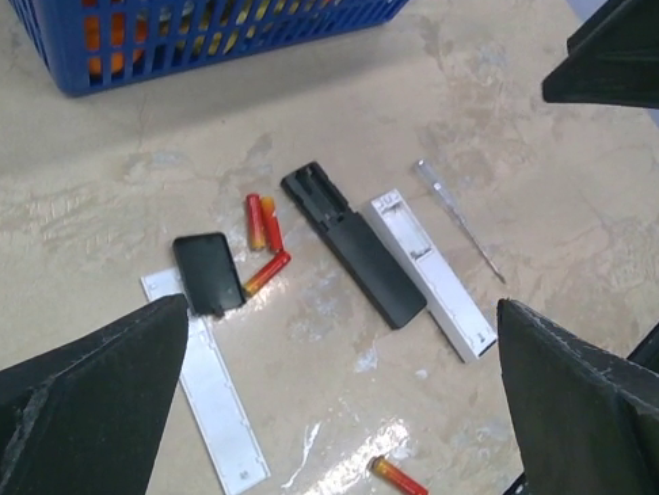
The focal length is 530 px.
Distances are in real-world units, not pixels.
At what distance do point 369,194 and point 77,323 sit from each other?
9.45 inches

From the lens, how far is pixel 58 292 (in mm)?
339

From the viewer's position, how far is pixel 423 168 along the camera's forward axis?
48.7 centimetres

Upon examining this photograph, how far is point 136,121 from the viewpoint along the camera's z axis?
15.68 inches

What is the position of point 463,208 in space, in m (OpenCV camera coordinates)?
(0.126, -0.037, 0.488)

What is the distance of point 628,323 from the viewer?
516 mm

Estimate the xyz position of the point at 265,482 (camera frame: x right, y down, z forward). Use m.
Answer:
(-0.040, 0.147, 0.342)

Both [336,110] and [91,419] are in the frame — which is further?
[336,110]

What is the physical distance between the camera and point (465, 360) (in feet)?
1.38

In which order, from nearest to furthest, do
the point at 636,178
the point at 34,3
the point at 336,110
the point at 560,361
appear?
1. the point at 560,361
2. the point at 34,3
3. the point at 336,110
4. the point at 636,178

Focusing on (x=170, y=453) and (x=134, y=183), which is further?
(x=134, y=183)

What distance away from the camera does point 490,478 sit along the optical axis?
40.0 cm

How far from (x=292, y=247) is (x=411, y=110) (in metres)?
0.20

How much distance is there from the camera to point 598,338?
494 mm

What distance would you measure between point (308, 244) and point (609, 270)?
332mm

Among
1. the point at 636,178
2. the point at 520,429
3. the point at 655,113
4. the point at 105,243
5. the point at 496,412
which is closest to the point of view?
the point at 520,429

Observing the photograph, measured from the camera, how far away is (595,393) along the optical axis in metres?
0.08

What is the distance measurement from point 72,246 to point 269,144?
0.17 metres

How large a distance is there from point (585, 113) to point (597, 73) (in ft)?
1.36

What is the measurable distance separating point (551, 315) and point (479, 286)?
0.08 meters

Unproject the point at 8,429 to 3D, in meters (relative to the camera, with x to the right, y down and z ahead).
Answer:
(-0.044, 0.025, 0.078)

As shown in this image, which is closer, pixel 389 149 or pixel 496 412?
pixel 496 412

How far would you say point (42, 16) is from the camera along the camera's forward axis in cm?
30.7
